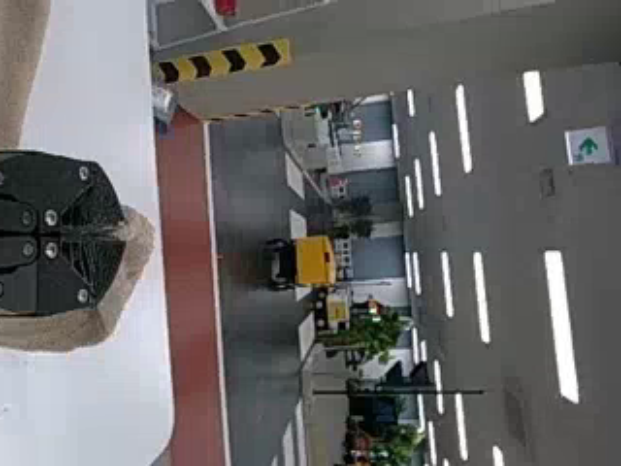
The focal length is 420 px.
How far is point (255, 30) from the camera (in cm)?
215.5
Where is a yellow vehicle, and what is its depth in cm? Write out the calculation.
Position in the image: (303, 266)
Edges: (299, 240), (302, 284)
Span in pixels = √((302 − 299)² + (284 − 240)²) = 44 px
Actual span ≈ 50.2 cm
Distance from the camera = focal length × actual span ÷ span in pixels = 420 × 50.2 ÷ 44 = 479.2 cm
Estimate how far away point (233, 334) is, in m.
3.454
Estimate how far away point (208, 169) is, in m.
3.236
